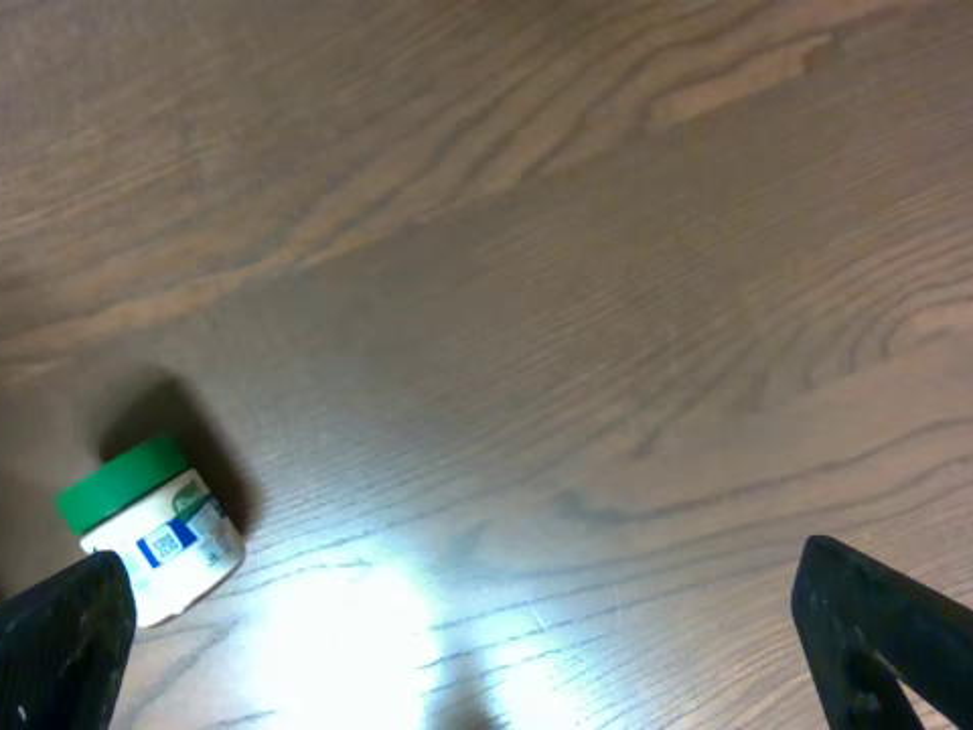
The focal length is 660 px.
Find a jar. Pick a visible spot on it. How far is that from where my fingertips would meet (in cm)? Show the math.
Where the fingertips would meet: at (448, 604), depth ~ 9.5 cm
Jar: at (142, 514), depth ~ 32.2 cm
Ahead = object depth - fingertip depth = 32.2 - 9.5 = 22.7 cm
Right of the fingertips ~ -15.1 cm
Down from the fingertips ~ 4.0 cm
Straight-line distance = sqrt(ahead**2 + right**2 + down**2) = sqrt(22.7**2 + (-15.1)**2 + 4.0**2) = 27.6 cm
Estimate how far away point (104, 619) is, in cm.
8.8
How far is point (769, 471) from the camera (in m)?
0.404
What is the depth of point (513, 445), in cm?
39.7
